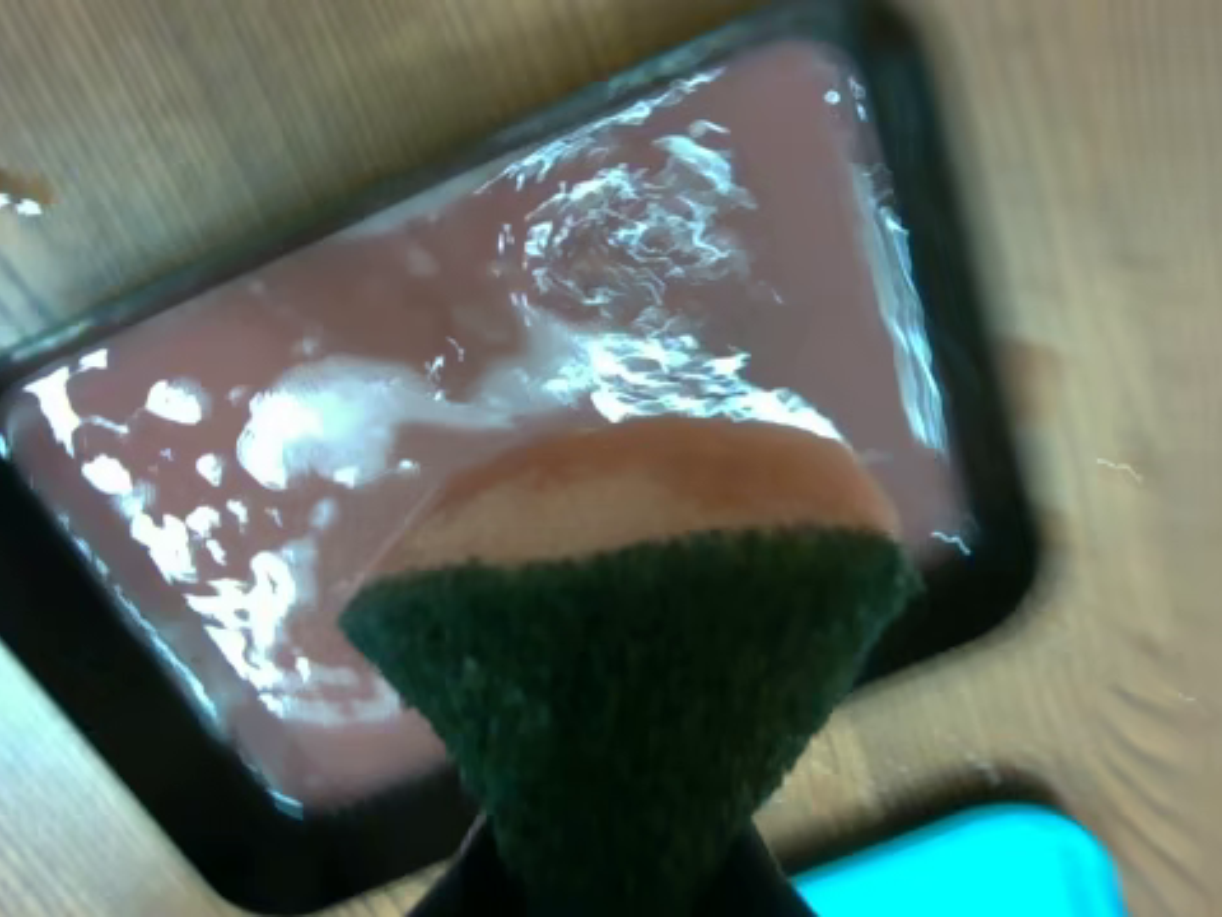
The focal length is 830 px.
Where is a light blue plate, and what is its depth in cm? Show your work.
Location: (1006, 862)
Edges: (836, 860), (1111, 860)
Span in the image = 1111 - 836 = 275 px
True span ≈ 10.2 cm
Depth = focal length · true span / span in the image = 830 · 10.2 / 275 = 30.8 cm
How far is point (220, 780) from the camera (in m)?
0.265
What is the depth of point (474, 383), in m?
0.236
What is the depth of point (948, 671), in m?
0.296
